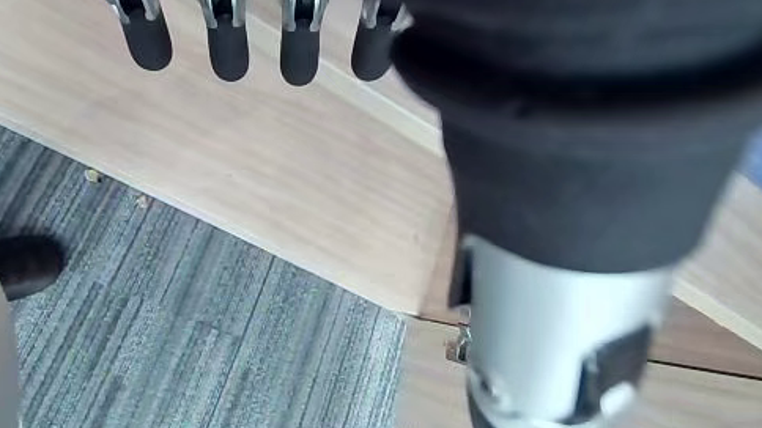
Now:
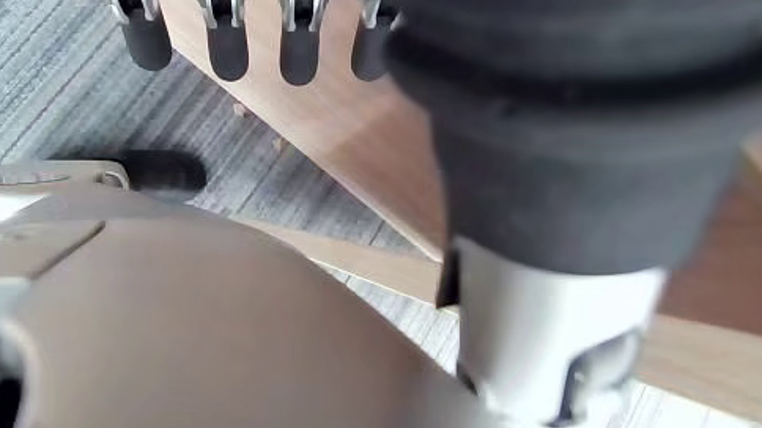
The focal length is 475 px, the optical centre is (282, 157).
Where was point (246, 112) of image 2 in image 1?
[100, 176]
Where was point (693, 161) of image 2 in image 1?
on the gripper
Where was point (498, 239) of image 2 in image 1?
on the gripper
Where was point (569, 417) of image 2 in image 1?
on the gripper
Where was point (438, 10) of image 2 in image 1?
on the gripper
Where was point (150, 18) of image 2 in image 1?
on the gripper
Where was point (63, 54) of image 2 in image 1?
out of view
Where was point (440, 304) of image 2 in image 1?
on the gripper
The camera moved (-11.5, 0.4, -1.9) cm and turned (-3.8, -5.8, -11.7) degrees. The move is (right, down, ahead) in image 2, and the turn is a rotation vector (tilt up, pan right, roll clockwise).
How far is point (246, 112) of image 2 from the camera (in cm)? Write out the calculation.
Match in image 1: (100, 176)
Lens distortion: small
With the camera's turn undone = (100, 176) rotated by (3.8, 5.8, 11.7) degrees = (156, 113)
Parallax in x = 156 - 246 = -90 px
Pixels from centre = 156 - 282 = -126 px
Depth = (focal length * move right - pixels from centre * move ahead) / parallax = (475 * (-11.5) - (-126) * (-1.9)) / (-90) = (-5462.5 - 239.4) / (-90) = -5701.9 / (-90) = 63.4 cm
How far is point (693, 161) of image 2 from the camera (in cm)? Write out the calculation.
Match in image 1: it moves with the camera, so can't triangulate
Depth ≈ 4.2 cm
